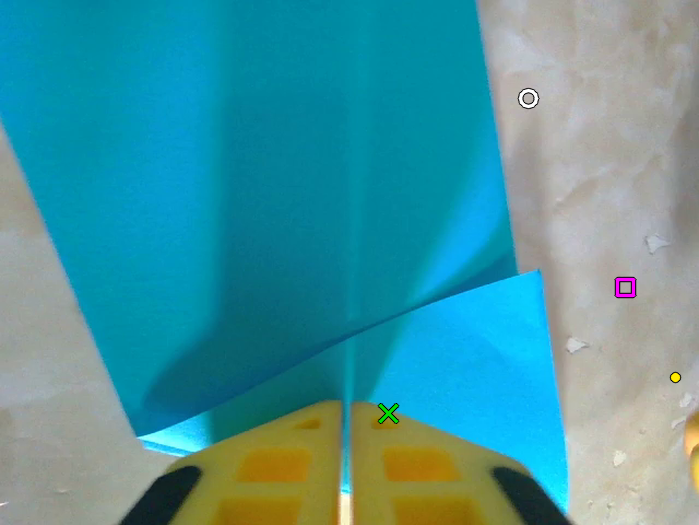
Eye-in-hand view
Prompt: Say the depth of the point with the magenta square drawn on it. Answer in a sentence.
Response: The range from the camera to the point with the magenta square drawn on it is 14.6 cm.

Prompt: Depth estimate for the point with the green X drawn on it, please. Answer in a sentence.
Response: From the viewpoint of this photo, the point with the green X drawn on it is 8.4 cm away.

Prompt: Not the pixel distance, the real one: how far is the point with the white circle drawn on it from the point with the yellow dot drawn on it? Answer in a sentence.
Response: The straight-line distance between the point with the white circle drawn on it and the point with the yellow dot drawn on it is 13.1 cm.

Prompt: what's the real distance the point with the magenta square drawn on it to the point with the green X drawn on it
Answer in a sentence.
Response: Straight-line distance, the point with the magenta square drawn on it to the point with the green X drawn on it: 10.9 cm.

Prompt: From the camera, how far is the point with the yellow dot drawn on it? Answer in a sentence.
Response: The range from the camera to the point with the yellow dot drawn on it is 16.7 cm.

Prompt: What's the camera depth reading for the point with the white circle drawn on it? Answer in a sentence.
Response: The image puts the point with the white circle drawn on it at a depth of 11.5 cm.

